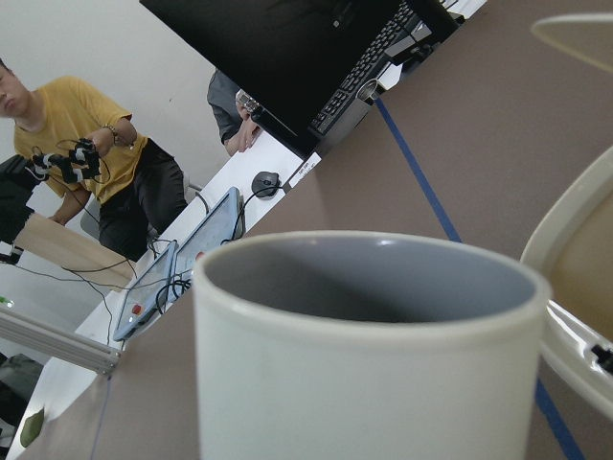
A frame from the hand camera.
**Question:** camera to the surface at [202, 244] distance pls
[mm] Return JSON.
**Answer:** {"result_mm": 1192}

**Question:** In this image, is the surface at [589, 76] over 600 mm away from the camera? Return JSON.
**Answer:** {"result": false}

**Question:** Has the surface at [556, 101] got more than 700 mm of space between it and the camera? Return JSON.
**Answer:** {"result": false}

**Question:** The surface at [259, 137] is how far from the surface at [202, 244]? [mm] Return JSON.
**Answer:** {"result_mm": 402}

**Question:** Compute the depth of the surface at [363, 217] in camera coordinates. [mm] Return JSON.
**Answer:** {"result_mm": 570}

**Question:** What's the z-distance of the surface at [259, 137] from the camera? [mm] Return JSON.
**Answer:** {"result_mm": 1383}

**Question:** Tell me the distance from the viewpoint to the surface at [111, 295]. [mm] Return JSON.
**Answer:** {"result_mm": 1789}

**Question:** Give me the range from the camera to the surface at [407, 193]. [mm] Return JSON.
**Answer:** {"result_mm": 527}

